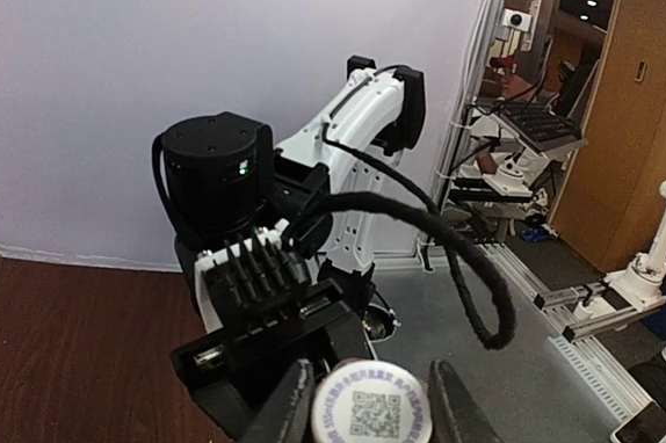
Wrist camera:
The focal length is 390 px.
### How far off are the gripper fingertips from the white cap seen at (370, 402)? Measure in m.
0.016 m

